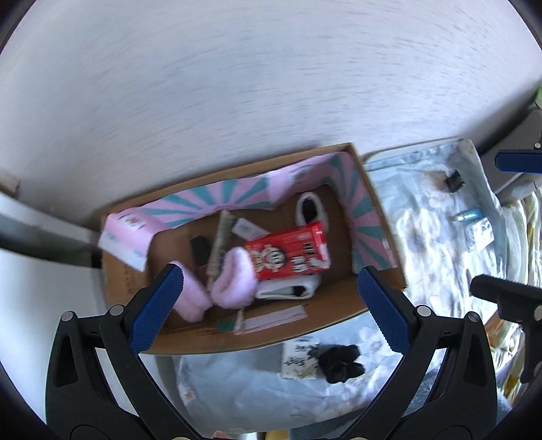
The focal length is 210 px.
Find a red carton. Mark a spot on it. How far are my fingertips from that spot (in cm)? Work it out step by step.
Where the fingertips would meet: pixel (269, 275), depth ≈ 13.1 cm
Red carton: pixel (287, 250), depth ≈ 24.2 cm
Ahead = object depth - fingertip depth = 24.2 - 13.1 = 11.1 cm
Right of the fingertips ≈ 2.1 cm
Down from the fingertips ≈ -0.1 cm
Distance = √(ahead² + right² + down²) = √(11.1² + 2.1² + (-0.1)²) = 11.3 cm
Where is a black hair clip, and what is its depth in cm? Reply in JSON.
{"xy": [340, 364], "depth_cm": 23.6}
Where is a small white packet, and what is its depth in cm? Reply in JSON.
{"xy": [299, 360], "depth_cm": 25.9}
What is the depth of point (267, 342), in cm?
18.1
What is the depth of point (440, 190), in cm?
30.9
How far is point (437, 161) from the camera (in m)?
0.32
